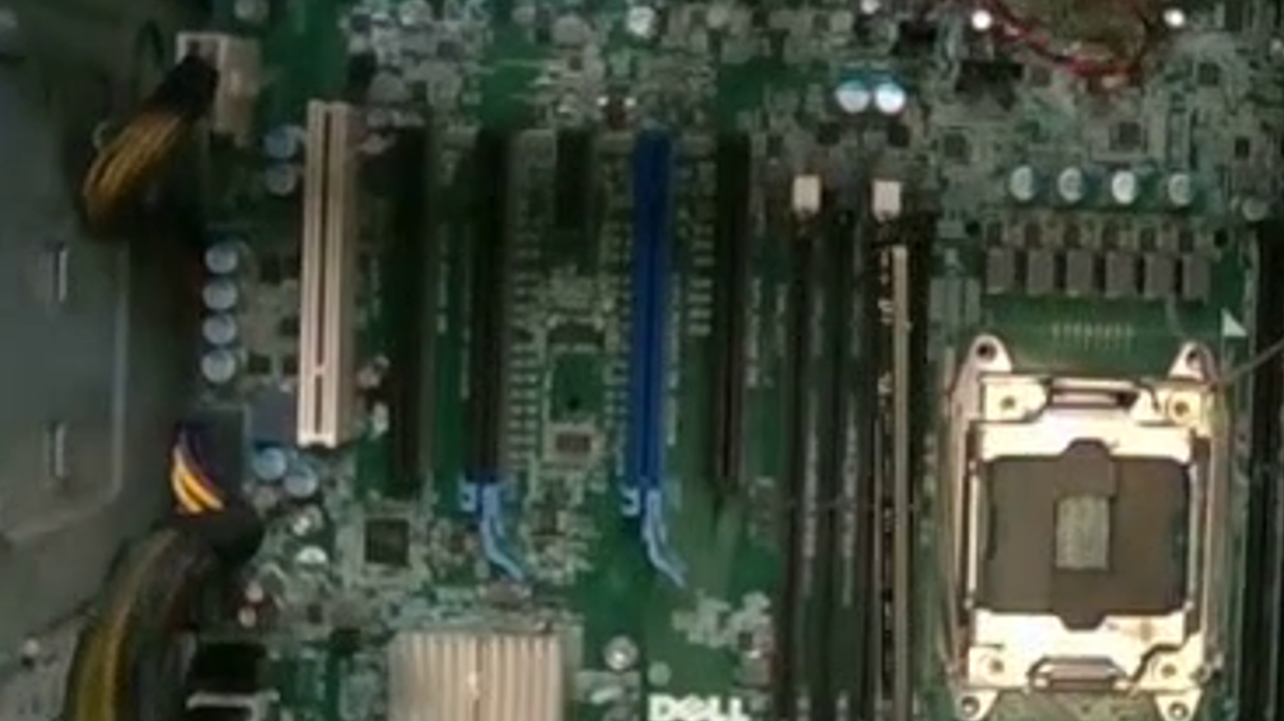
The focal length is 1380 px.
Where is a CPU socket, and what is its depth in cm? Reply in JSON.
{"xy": [1075, 498], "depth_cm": 36.7}
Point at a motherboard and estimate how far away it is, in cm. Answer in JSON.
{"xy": [736, 376], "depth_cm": 35.7}
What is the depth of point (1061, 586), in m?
0.367
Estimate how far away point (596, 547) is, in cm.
36.4
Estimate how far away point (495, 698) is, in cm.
35.7
